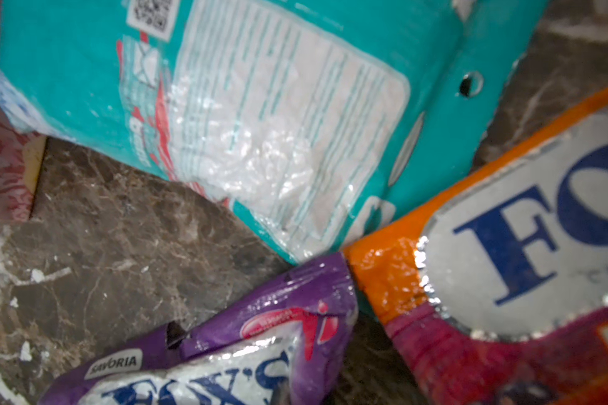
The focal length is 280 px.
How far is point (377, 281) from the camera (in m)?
0.079
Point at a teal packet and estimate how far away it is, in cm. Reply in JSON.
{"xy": [313, 105], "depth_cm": 7.0}
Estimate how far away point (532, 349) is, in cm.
6.3
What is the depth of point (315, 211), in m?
0.082
